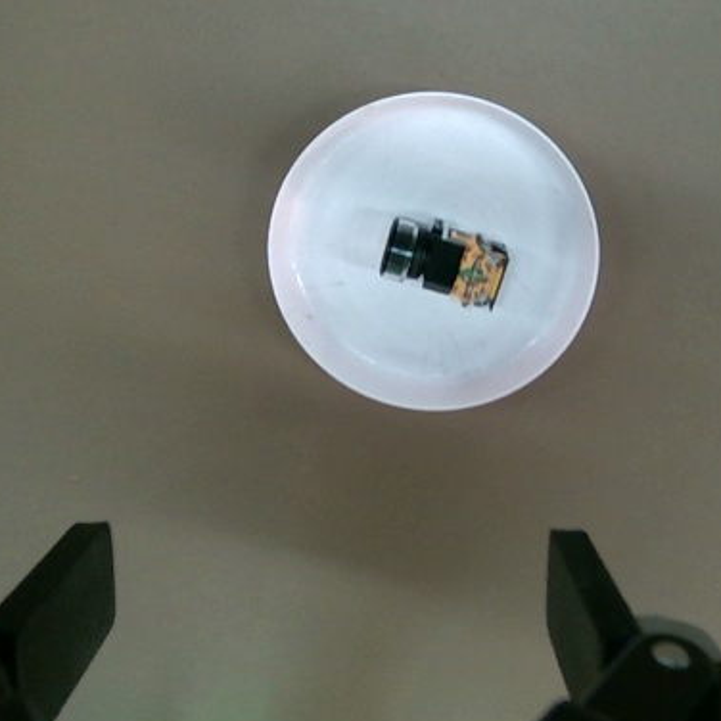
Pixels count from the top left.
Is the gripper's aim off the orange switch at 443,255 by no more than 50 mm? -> Nope.
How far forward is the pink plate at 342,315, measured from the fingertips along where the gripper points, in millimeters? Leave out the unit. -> 286
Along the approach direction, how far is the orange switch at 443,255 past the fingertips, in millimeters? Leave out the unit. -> 243
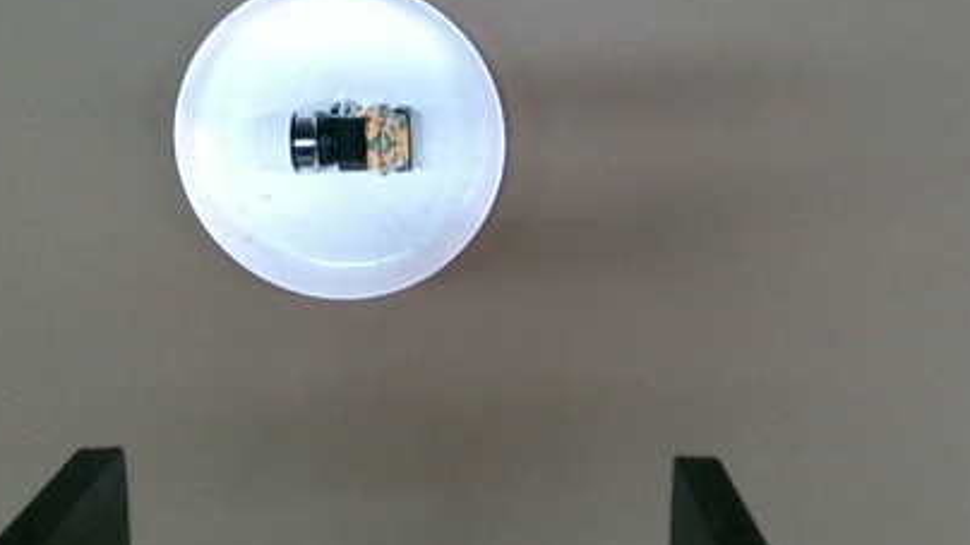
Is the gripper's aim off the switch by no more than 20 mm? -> Nope.
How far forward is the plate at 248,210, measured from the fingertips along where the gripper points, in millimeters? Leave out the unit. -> 379
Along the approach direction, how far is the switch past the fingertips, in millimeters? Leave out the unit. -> 347
